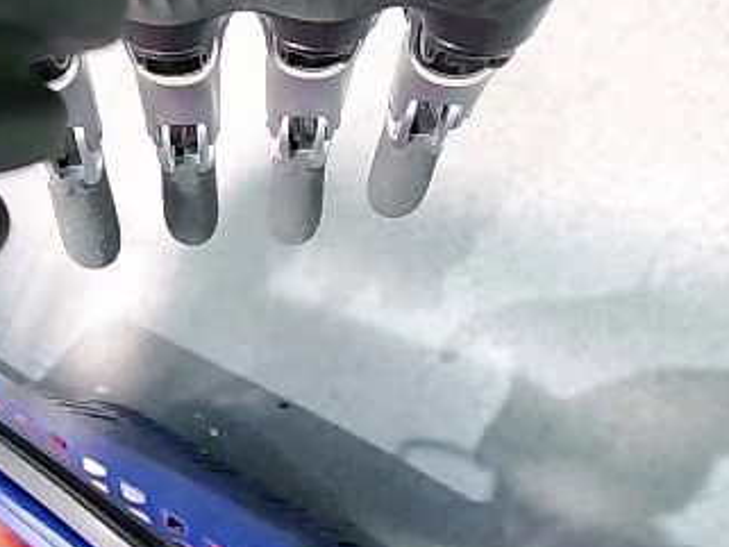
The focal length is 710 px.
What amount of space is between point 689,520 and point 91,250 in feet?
1.48

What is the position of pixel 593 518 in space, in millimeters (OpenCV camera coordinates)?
(151, 165, 499)

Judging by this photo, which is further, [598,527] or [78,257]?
[598,527]

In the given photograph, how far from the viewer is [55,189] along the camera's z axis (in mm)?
150

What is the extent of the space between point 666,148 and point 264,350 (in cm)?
31.0

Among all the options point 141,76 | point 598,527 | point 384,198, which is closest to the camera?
point 141,76

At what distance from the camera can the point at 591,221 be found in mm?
548

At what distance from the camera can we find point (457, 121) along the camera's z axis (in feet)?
0.55

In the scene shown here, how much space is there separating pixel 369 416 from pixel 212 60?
43.4 centimetres

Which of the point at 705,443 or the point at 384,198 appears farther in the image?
the point at 705,443

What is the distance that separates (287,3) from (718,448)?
0.48m

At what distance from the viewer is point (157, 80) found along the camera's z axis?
5.49 inches

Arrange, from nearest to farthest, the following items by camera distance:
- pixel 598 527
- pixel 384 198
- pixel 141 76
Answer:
pixel 141 76 → pixel 384 198 → pixel 598 527

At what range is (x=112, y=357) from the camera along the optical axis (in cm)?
62.3

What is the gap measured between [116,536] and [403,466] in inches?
13.29

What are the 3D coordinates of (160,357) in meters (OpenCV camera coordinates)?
(-0.177, 0.071, 0.609)

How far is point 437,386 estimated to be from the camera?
0.54 meters

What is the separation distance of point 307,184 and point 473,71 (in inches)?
1.90

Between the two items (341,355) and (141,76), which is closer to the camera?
(141,76)

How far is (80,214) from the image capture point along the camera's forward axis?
0.511 feet

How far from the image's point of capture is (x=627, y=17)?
0.58 meters

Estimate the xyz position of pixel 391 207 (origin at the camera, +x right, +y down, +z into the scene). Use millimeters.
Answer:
(6, -16, 190)

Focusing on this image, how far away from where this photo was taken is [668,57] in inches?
22.28
